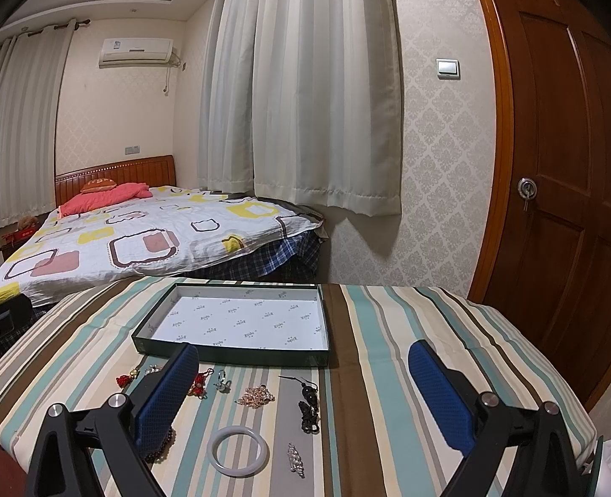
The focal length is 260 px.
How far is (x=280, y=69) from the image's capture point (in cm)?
110.0

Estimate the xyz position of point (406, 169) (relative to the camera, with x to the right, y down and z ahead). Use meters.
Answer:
(0.384, -0.307, 0.909)

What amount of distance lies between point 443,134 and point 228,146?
3.902 ft

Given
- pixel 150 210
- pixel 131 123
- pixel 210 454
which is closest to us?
pixel 210 454

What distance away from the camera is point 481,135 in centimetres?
67.3

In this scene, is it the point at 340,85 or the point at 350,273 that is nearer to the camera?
the point at 340,85

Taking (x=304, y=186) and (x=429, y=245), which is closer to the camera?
(x=429, y=245)

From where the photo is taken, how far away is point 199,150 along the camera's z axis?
70.90 inches

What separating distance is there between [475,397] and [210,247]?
0.942m

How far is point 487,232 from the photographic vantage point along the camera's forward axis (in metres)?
0.732

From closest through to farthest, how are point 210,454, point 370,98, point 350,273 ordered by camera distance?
point 210,454, point 370,98, point 350,273

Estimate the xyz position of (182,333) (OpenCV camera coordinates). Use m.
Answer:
(-0.229, 0.155, 0.423)

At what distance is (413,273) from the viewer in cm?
98.0

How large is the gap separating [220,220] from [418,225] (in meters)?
0.816

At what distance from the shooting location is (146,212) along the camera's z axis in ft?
4.143

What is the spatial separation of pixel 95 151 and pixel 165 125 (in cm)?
87.3

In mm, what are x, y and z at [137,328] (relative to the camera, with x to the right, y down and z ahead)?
(-296, 134, 371)

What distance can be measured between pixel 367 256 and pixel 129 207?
1.589 m

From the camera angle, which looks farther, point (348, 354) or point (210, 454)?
point (348, 354)

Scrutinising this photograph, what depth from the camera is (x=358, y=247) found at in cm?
114.5

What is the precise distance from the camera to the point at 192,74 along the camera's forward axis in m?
2.032

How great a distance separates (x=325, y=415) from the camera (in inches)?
11.15

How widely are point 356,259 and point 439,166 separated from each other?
0.555 m
